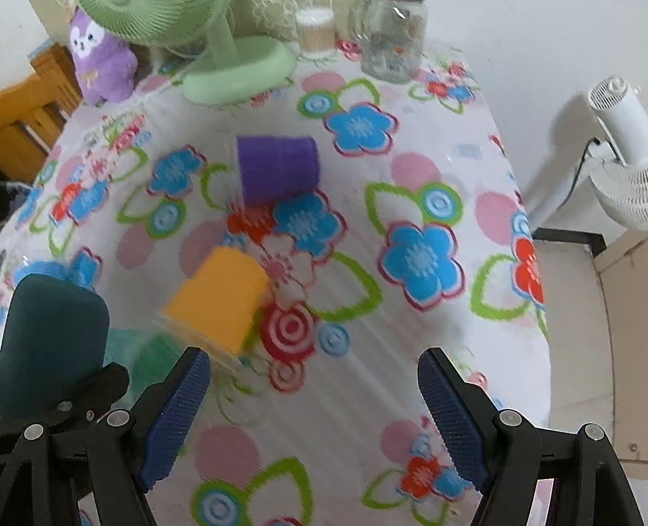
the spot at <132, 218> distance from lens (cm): 32.0
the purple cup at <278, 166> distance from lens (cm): 26.5
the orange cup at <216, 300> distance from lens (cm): 21.6
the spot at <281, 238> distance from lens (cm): 29.6
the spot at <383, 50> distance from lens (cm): 33.5
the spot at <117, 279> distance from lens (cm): 29.0
